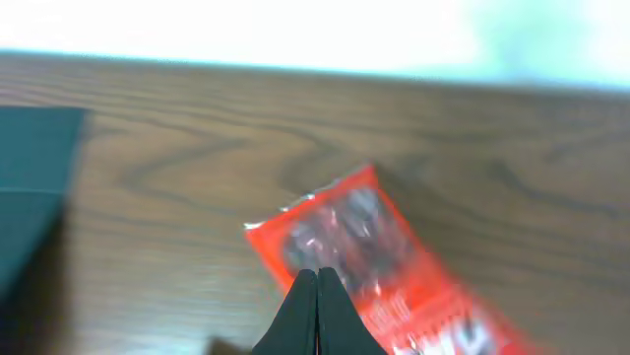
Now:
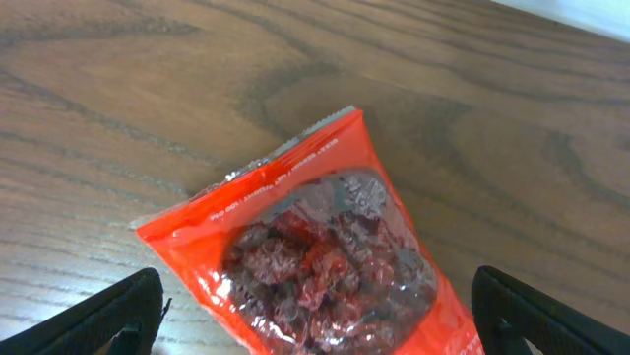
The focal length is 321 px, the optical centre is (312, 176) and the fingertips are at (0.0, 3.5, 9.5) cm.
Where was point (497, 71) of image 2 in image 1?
[443, 127]
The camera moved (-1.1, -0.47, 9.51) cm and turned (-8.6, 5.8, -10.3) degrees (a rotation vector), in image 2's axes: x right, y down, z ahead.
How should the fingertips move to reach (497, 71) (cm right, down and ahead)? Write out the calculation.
Match in image 1: (443, 127)
Lens distortion: small
With the camera's turn undone = (443, 127) rotated by (8.6, -5.8, 10.3) degrees = (421, 101)
Shift in x = 421 - 497 = -76 px
Pixels from centre = 421 - 312 = 109 px
Depth = (focal length * move right - pixels from centre * move ahead) / shift = (321 * (-1.1) - 109 * 9.51) / (-76) = (-353.1 - 1036.59) / (-76) = -1389.69 / (-76) = 18.3 cm
Right of the camera ~ 10.7 cm
Down from the camera ~ -6.0 cm
From the fingertips = (right, down, depth) - fingertips = (10.7, -6.0, 18.3) - (0.0, 3.5, 9.5) = (10.7, -9.5, 8.8) cm
Is that point where the fingertips would close? no
